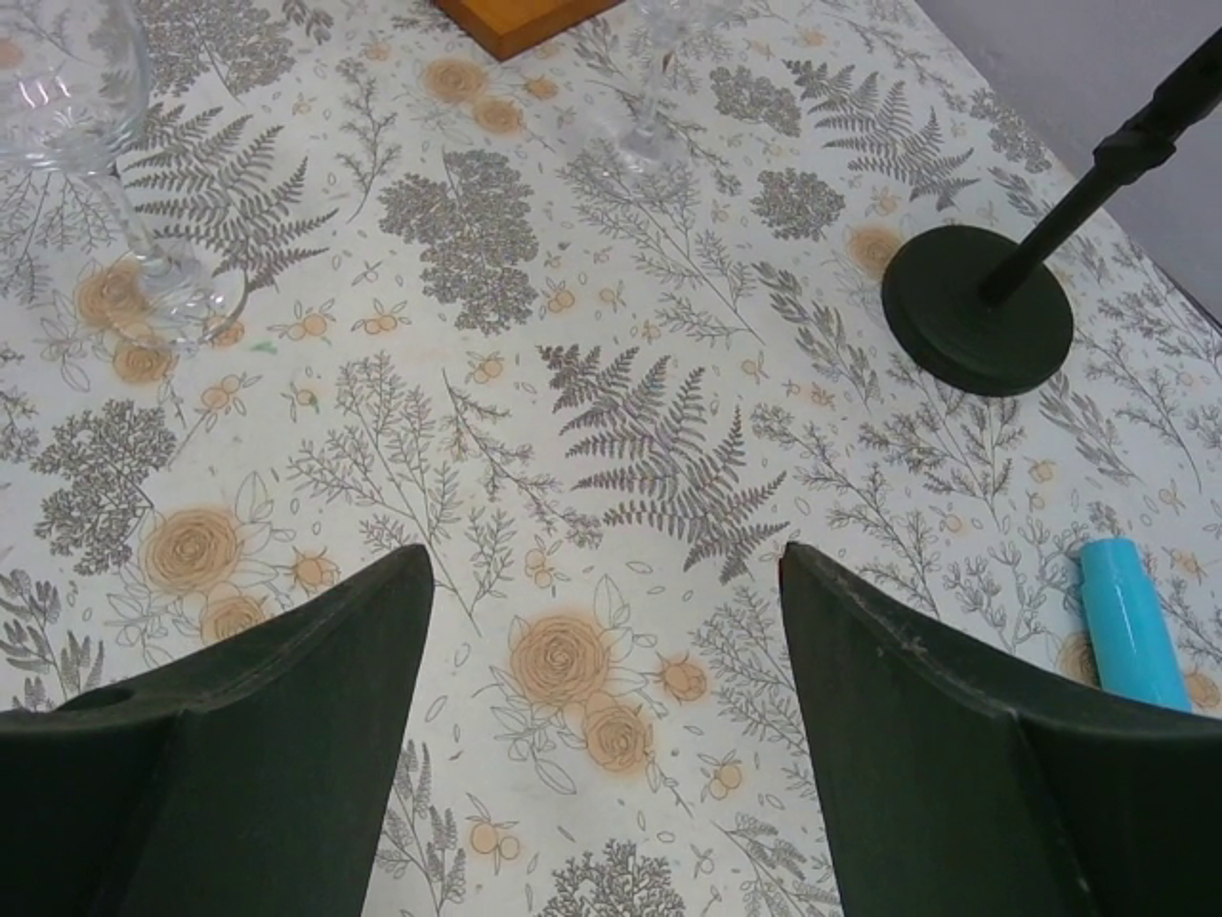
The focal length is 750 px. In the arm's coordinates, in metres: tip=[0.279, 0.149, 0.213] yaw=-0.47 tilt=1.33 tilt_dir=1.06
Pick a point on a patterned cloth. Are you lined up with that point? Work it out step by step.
Patterned cloth: at (575, 386)
Where the gripper would land if lowered vertically: (542, 711)
Gap right in the picture: about 0.010 m
Gap up in the picture: about 0.163 m
Picture right, in the arm's axes = (cos(yaw), sin(yaw)) = (cos(-0.47), sin(-0.47)) = (0.892, -0.453)
Picture up, in the arm's axes = (-sin(yaw), cos(yaw)) = (0.453, 0.892)
Move = gap right * picture right + gap up * picture up = 0.010 * (0.892, -0.453) + 0.163 * (0.453, 0.892) = (0.083, 0.141) m
Target = tip + move = (0.279, 0.149) + (0.083, 0.141) = (0.362, 0.290) m
Length of the move = sqrt(0.083^2 + 0.141^2) = 0.164 m
Lined up (within 0.02 m)? 0.164 >= 0.02, so no
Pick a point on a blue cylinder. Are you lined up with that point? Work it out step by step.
Blue cylinder: at (1135, 654)
Where the gripper would land if lowered vertically: (542, 711)
Gap right in the picture: about 0.274 m
Gap up in the picture: about 0.027 m
Picture right, in the arm's axes = (cos(yaw), sin(yaw)) = (cos(-0.47), sin(-0.47)) = (0.892, -0.453)
Picture up, in the arm's axes = (-sin(yaw), cos(yaw)) = (0.453, 0.892)
Move = gap right * picture right + gap up * picture up = 0.274 * (0.892, -0.453) + 0.027 * (0.453, 0.892) = (0.257, -0.100) m
Target = tip + move = (0.279, 0.149) + (0.257, -0.100) = (0.536, 0.049) m
Length of the move = sqrt(0.257^2 + (-0.100)^2) = 0.276 m
Lined up (within 0.02 m)? 0.276 >= 0.02, so no
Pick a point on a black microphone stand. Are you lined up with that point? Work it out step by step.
Black microphone stand: at (978, 310)
Where the gripper would land if lowered vertically: (542, 711)
Gap right in the picture: about 0.241 m
Gap up in the picture: about 0.224 m
Picture right, in the arm's axes = (cos(yaw), sin(yaw)) = (cos(-0.47), sin(-0.47)) = (0.892, -0.453)
Picture up, in the arm's axes = (-sin(yaw), cos(yaw)) = (0.453, 0.892)
Move = gap right * picture right + gap up * picture up = 0.241 * (0.892, -0.453) + 0.224 * (0.453, 0.892) = (0.316, 0.091) m
Target = tip + move = (0.279, 0.149) + (0.316, 0.091) = (0.595, 0.240) m
Length of the move = sqrt(0.316^2 + 0.091^2) = 0.329 m
Lined up (within 0.02 m)? 0.329 >= 0.02, so no
